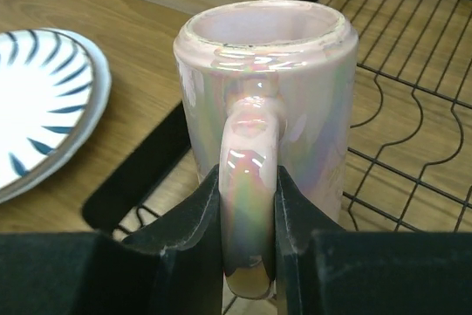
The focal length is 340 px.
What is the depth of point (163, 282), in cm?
5.7
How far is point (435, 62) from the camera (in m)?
0.357
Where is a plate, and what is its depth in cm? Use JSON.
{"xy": [46, 76], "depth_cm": 33.3}
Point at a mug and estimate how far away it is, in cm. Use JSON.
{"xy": [267, 65], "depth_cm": 12.9}
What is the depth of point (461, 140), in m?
0.302
